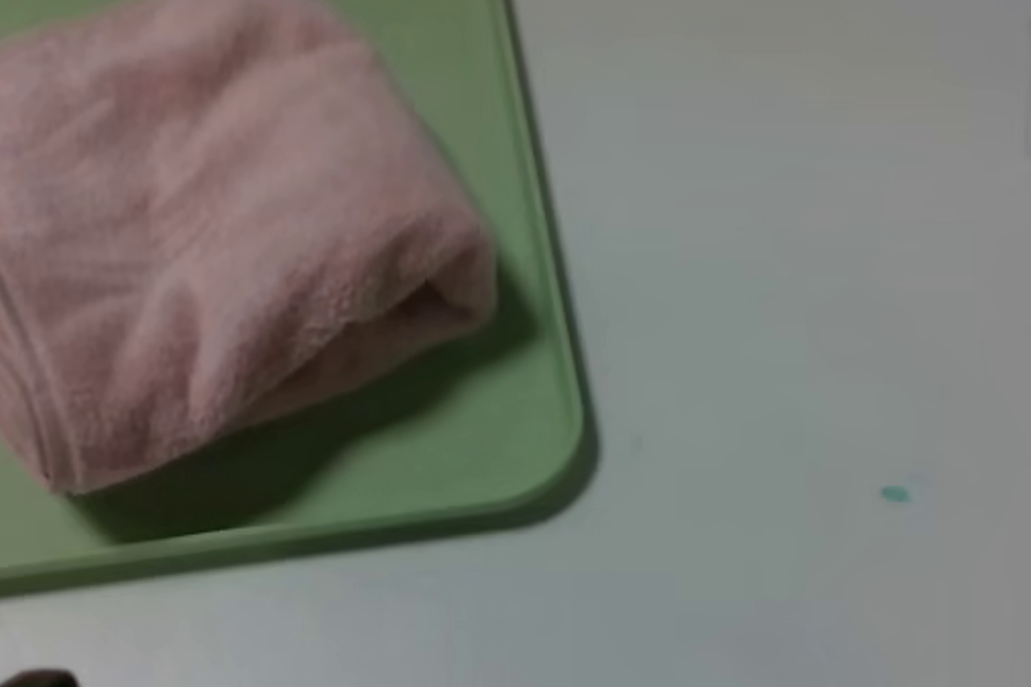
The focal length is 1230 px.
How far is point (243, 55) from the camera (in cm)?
42.7
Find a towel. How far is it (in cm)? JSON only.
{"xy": [182, 218], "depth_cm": 39.8}
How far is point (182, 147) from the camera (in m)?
0.41
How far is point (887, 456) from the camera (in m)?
0.41
